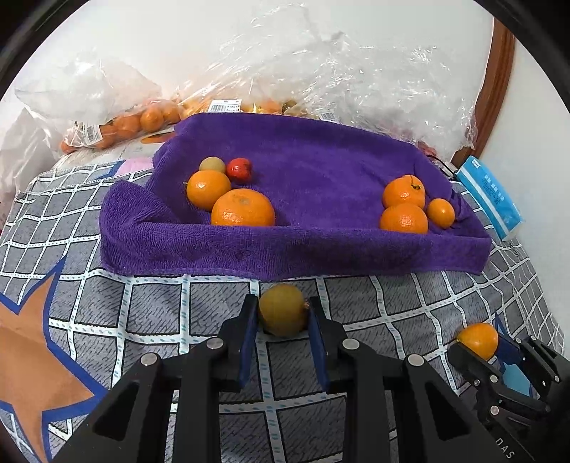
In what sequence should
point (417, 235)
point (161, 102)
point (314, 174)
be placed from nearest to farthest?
point (417, 235)
point (314, 174)
point (161, 102)

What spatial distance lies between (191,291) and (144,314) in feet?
0.109

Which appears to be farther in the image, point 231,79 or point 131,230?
point 231,79

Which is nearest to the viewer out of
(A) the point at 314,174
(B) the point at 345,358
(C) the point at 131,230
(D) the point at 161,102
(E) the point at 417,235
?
(B) the point at 345,358

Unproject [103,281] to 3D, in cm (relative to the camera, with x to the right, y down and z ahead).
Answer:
(-11.5, 2.2, 10.6)

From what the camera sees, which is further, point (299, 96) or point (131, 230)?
point (299, 96)

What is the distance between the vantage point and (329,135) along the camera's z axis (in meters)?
0.261

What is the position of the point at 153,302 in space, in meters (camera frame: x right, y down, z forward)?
(-0.076, 0.033, 0.112)

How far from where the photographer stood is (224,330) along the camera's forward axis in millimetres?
87

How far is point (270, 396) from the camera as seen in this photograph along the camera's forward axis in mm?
92

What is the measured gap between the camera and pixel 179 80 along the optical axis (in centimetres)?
27.4

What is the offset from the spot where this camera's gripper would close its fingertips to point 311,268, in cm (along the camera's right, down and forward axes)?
(1.9, -2.2, 0.3)

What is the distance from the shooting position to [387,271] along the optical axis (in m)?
0.148

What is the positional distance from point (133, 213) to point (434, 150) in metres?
0.476

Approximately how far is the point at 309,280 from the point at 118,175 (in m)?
0.230

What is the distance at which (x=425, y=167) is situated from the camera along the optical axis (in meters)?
0.253

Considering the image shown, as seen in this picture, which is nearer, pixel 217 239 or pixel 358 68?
pixel 217 239

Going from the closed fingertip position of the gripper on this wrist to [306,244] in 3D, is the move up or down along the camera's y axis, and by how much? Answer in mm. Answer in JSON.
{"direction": "up", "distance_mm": 37}

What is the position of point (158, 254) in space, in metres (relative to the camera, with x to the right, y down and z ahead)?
(-0.069, 0.004, 0.111)

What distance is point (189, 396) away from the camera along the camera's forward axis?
5.0 cm

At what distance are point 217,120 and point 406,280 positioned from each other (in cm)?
26.3

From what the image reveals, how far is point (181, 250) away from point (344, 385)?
4.01 inches

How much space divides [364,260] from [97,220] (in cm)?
21.9

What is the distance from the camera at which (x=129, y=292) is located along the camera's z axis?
0.112m

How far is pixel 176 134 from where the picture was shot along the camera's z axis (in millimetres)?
184

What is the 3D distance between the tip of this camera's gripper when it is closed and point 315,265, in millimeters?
32

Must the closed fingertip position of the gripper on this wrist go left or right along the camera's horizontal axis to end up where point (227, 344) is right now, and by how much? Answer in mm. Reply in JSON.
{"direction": "left", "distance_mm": 21}
